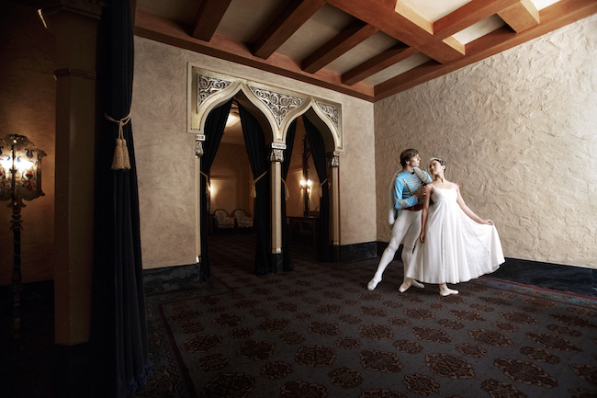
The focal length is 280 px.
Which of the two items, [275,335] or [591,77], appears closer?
[275,335]

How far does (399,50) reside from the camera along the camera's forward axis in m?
4.30

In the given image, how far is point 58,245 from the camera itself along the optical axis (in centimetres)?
157

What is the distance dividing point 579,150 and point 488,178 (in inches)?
40.7

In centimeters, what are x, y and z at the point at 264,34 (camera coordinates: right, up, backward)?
(-47, 231, -386)

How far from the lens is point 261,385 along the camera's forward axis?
1651mm

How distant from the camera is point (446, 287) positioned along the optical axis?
336 cm

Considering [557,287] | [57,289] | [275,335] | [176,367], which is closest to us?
[57,289]

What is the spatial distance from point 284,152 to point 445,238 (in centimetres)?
294

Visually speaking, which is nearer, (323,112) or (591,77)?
(591,77)

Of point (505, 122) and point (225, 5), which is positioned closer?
point (225, 5)

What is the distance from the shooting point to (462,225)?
327 cm

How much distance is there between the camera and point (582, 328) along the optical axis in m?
2.38

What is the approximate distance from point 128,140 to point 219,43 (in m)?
2.90

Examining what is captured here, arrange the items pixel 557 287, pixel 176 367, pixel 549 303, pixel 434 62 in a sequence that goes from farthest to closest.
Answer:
pixel 434 62, pixel 557 287, pixel 549 303, pixel 176 367

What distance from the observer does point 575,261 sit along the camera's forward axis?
3451mm

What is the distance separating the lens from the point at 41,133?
124 inches

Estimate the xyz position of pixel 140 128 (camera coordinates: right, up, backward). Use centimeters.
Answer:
(-204, 91, -353)

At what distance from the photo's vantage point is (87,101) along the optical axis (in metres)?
1.63

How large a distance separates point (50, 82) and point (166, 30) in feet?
4.86

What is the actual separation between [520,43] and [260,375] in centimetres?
521

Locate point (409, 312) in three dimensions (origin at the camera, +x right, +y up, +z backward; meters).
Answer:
(1.10, -1.14, -2.74)

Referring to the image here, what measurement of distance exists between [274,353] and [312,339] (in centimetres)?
35
